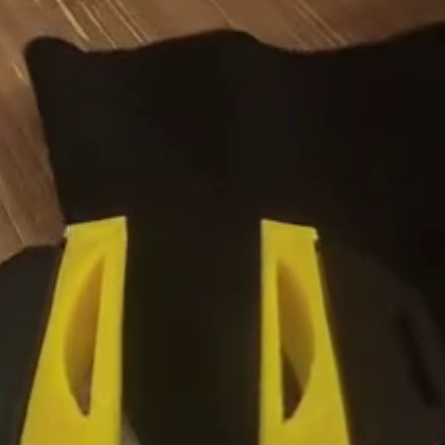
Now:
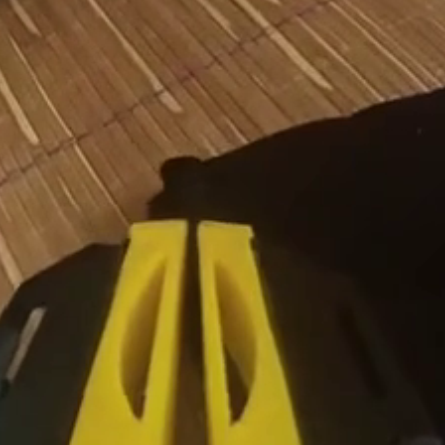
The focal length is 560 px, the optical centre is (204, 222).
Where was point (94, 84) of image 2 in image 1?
out of view
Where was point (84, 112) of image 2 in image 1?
out of view
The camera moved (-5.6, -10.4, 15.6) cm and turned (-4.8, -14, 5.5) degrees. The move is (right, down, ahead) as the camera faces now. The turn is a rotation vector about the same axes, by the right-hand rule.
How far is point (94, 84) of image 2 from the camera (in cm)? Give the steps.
Match in image 1: out of view, so can't triangulate
Estimated depth ≈ 23.8 cm
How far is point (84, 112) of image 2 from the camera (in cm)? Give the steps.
Match in image 1: out of view, so can't triangulate
Estimated depth ≈ 23.2 cm
